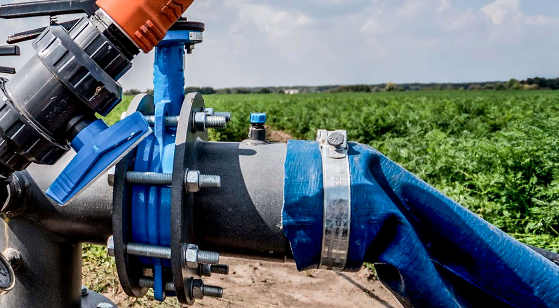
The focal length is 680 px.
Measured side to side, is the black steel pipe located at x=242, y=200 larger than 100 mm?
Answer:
yes
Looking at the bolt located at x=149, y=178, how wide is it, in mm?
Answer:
13 mm
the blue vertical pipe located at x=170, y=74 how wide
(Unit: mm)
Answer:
40 mm
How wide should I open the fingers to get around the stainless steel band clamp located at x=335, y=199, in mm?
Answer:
29 mm
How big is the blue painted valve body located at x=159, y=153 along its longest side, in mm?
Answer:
322 mm
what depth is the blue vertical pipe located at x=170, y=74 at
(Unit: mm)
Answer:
903 mm
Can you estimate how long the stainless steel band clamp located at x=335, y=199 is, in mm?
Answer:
158 mm
